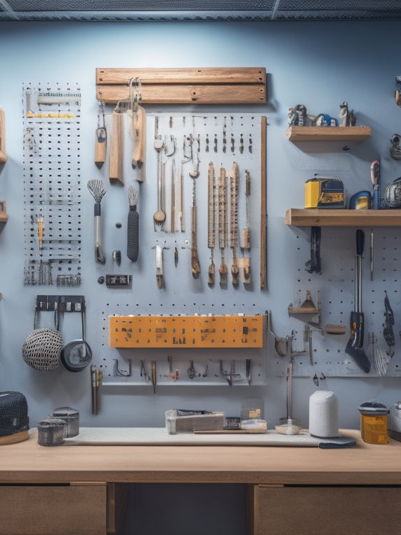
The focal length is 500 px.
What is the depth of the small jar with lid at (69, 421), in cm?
244.5
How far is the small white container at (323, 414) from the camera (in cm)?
238.9
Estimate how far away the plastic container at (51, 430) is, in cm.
234.4
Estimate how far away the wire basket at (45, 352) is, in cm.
256.8
